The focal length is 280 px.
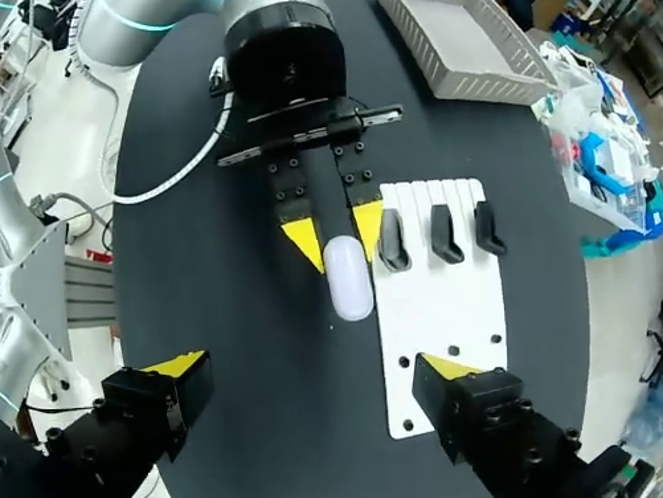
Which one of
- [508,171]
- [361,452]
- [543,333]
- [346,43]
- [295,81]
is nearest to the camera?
[295,81]

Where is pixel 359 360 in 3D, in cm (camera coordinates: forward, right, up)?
(29.1, 3.2, -12.4)

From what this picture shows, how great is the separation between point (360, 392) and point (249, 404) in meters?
0.131

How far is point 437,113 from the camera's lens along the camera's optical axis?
13.60 inches

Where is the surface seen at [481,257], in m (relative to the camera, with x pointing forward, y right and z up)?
(0.303, 0.180, -0.010)

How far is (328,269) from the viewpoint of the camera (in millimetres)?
157

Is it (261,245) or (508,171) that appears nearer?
(261,245)

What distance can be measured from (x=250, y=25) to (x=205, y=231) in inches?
10.13

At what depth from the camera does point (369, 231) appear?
16.6 cm

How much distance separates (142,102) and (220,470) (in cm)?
59.2

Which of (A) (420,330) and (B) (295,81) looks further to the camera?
(A) (420,330)

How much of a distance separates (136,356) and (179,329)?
8.7 cm

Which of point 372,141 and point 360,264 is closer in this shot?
point 360,264

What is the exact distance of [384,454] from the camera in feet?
0.885

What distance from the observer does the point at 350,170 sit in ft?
0.562

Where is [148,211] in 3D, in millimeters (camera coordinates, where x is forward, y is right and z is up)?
(321, -248, 53)

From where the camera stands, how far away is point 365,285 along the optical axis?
154 mm

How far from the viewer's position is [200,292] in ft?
0.996

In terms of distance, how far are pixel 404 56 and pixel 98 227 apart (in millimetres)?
1560

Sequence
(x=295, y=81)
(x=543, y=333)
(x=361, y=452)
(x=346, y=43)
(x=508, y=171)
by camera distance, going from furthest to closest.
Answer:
1. (x=346, y=43)
2. (x=508, y=171)
3. (x=543, y=333)
4. (x=361, y=452)
5. (x=295, y=81)

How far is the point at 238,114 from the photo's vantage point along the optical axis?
34.3 centimetres

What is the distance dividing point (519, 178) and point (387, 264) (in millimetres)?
259

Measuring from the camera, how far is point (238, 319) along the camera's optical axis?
299 mm
